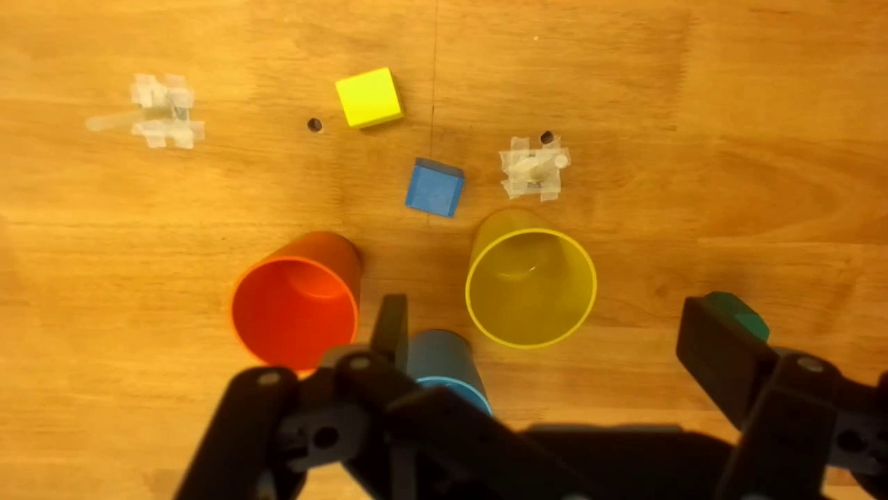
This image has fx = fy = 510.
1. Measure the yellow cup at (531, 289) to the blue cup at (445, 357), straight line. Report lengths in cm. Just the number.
8.0
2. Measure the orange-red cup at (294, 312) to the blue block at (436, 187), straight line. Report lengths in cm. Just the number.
13.8
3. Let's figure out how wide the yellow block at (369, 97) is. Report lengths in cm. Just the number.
3.5
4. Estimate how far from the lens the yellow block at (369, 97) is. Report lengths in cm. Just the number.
31.7
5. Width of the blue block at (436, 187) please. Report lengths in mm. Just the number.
34
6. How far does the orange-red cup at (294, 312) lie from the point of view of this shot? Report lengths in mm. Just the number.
368
